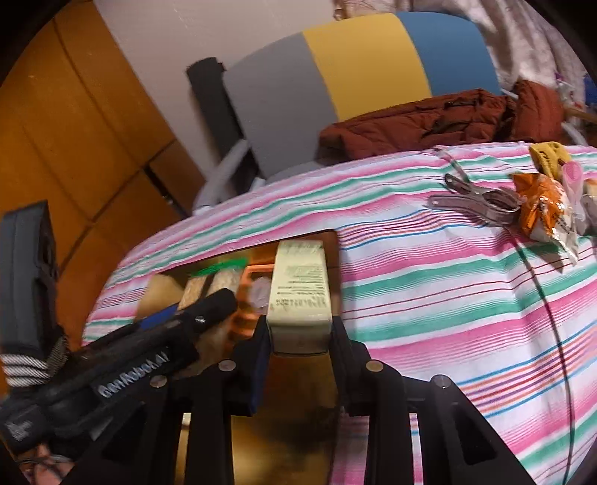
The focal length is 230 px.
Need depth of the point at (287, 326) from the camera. 10.0 cm
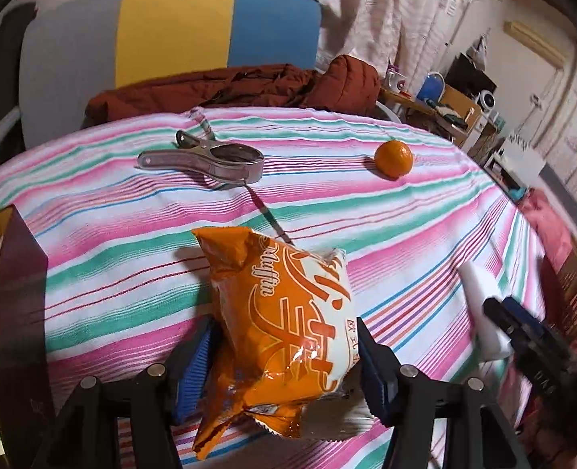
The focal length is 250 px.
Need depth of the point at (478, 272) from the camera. 18.9 cm
